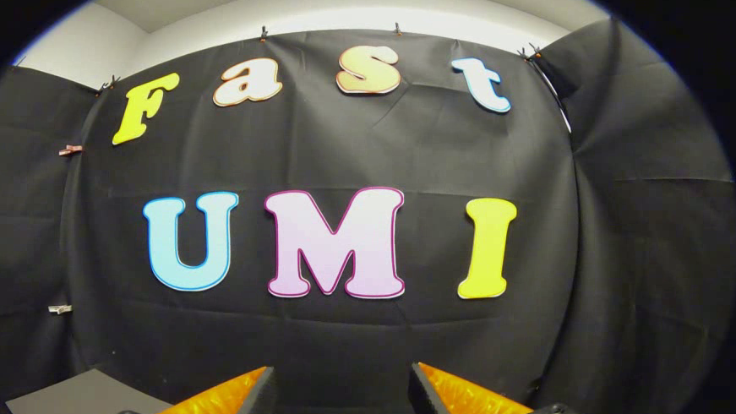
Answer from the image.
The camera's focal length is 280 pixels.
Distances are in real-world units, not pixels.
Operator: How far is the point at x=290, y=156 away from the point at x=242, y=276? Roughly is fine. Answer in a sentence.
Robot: It comes to 39 cm.
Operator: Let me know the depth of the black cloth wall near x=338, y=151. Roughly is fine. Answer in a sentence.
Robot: It's roughly 74 cm from the lens.
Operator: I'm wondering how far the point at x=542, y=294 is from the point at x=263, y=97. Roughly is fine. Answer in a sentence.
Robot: It's about 110 cm.
